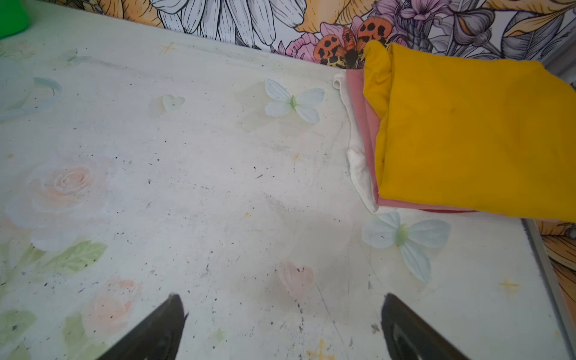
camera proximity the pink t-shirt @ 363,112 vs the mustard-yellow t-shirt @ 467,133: The mustard-yellow t-shirt
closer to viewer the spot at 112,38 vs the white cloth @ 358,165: The white cloth @ 358,165
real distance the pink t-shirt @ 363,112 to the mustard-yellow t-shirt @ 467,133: 124 millimeters
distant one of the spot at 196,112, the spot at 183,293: The spot at 196,112
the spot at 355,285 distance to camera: 215 millimeters
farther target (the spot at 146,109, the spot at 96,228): The spot at 146,109
